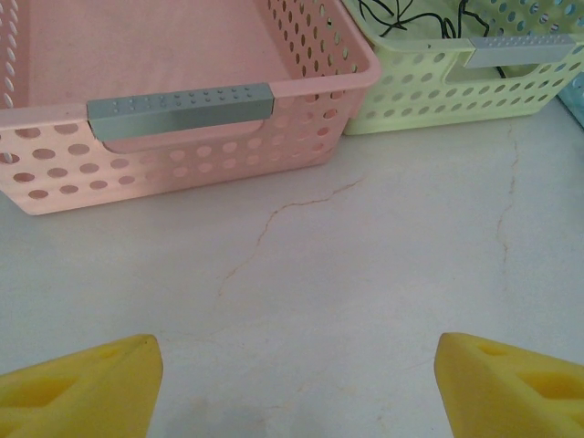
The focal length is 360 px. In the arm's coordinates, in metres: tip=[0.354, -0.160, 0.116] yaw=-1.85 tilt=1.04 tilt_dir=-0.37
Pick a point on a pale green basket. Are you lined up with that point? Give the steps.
Pale green basket: pixel (429, 87)
Spot straight below the gripper: (266, 398)
Offset right in the picture ≈ 0.096 m
Offset up in the picture ≈ 0.181 m
Picture right, in the arm's axes = (cos(yaw), sin(yaw)) = (cos(-1.85), sin(-1.85)) = (-0.276, -0.961)
Picture up, in the arm's axes = (-sin(yaw), cos(yaw)) = (0.961, -0.276)
Move = offset right × picture right + offset up × picture up = 0.096 × (-0.276, -0.961) + 0.181 × (0.961, -0.276) = (0.147, -0.142) m
Target = tip + move = (0.354, -0.160) + (0.147, -0.142) = (0.501, -0.302) m
Distance to move = √(0.147² + (-0.142)²) = 0.204 m
Lined up (within 0.02 m)? 0.204 ≥ 0.02, so no
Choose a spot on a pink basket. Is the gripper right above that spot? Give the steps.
Pink basket: pixel (76, 55)
Spot straight below the gripper: (266, 398)
Offset right in the picture ≈ -0.157 m
Offset up in the picture ≈ 0.233 m
Picture right, in the arm's axes = (cos(yaw), sin(yaw)) = (cos(-1.85), sin(-1.85)) = (-0.276, -0.961)
Picture up, in the arm's axes = (-sin(yaw), cos(yaw)) = (0.961, -0.276)
Move = offset right × picture right + offset up × picture up = -0.157 × (-0.276, -0.961) + 0.233 × (0.961, -0.276) = (0.267, 0.087) m
Target = tip + move = (0.354, -0.160) + (0.267, 0.087) = (0.621, -0.073) m
Distance to move = √(0.267² + 0.087²) = 0.281 m
Lined up (within 0.02 m)? 0.281 ≥ 0.02, so no
